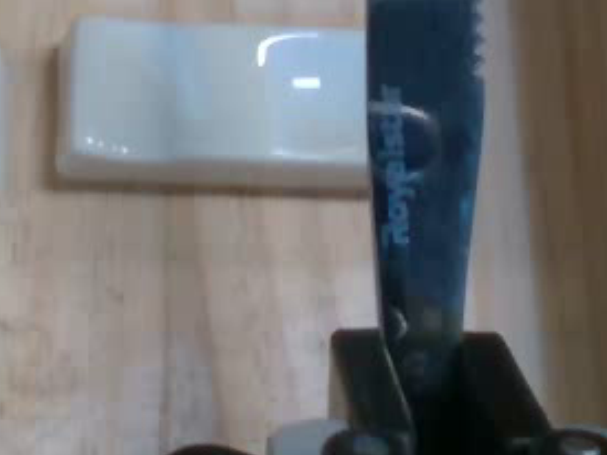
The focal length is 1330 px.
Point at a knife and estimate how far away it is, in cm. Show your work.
Pixel: (427, 82)
Opposite edges: (367, 40), (480, 40)
Span in pixels = 480 − 367 = 113 px
Physical span ≈ 1.5 cm
Distance = focal length × physical span ÷ span in pixels = 1330 × 1.5 ÷ 113 = 17.7 cm
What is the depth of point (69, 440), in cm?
26.2
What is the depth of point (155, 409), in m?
0.266
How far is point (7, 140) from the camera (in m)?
0.275
